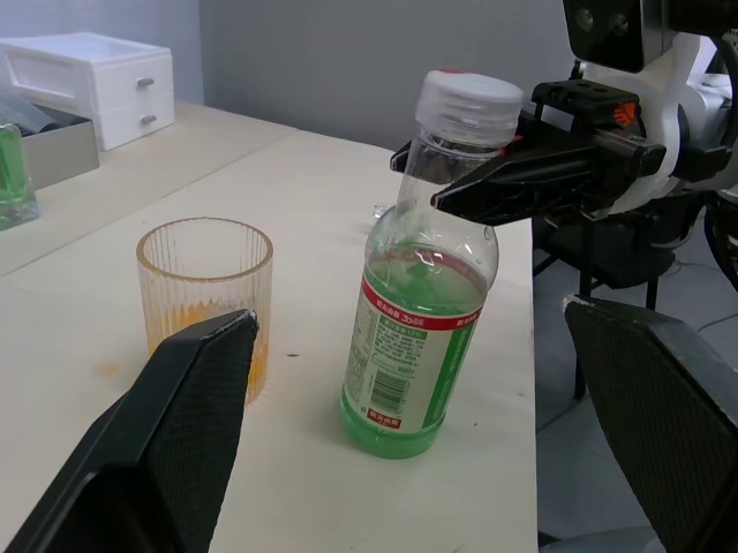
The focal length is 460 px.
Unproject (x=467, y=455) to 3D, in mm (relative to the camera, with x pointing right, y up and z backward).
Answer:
(59, -104, -260)

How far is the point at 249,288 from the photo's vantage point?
223 mm

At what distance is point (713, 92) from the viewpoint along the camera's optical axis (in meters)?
0.207

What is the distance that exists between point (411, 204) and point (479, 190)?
0.110 ft

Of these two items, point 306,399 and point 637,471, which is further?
point 306,399

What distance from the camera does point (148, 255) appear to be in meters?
0.236

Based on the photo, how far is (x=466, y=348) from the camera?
22.9 centimetres

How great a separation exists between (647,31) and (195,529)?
0.684 ft

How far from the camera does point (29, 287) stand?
13.00 inches

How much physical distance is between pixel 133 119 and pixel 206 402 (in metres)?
0.628

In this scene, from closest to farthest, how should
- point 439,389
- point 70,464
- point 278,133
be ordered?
point 70,464 → point 439,389 → point 278,133

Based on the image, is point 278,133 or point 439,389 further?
point 278,133

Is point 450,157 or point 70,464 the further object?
point 450,157

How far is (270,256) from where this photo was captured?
23.7 cm

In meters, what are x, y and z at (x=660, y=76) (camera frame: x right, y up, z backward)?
(0.120, 0.081, -0.181)

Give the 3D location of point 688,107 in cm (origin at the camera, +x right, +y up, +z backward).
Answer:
(14.9, 7.7, -20.5)

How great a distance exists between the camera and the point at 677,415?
0.216 feet

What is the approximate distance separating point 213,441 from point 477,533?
0.194 metres

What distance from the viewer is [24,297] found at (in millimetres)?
321

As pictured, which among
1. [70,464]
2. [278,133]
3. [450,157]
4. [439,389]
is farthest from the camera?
[278,133]

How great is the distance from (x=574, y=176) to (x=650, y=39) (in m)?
0.056

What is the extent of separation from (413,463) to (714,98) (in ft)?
0.764

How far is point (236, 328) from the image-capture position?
89mm
